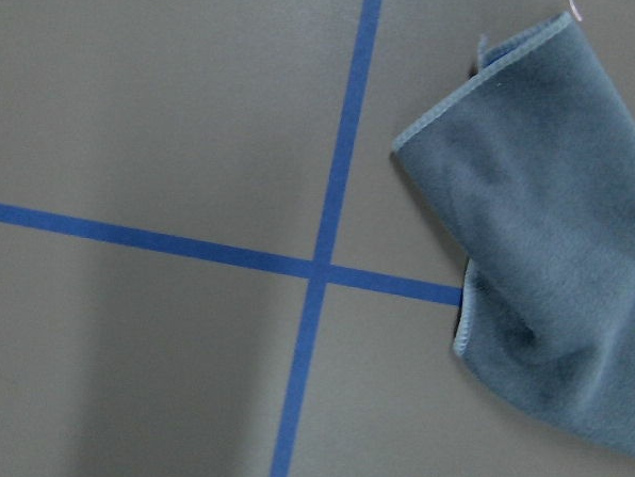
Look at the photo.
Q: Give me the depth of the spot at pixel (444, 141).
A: Roughly 25.0 cm.
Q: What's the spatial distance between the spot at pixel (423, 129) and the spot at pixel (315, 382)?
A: Roughly 14.7 cm.
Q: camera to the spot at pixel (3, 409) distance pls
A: Roughly 27.8 cm.
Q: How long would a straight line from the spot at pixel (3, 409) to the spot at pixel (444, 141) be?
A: Roughly 28.3 cm.
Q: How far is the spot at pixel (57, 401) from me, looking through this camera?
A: Roughly 27.7 cm.
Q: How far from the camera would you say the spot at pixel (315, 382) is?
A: Roughly 27.2 cm.
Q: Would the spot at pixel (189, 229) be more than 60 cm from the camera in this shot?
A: Nope.
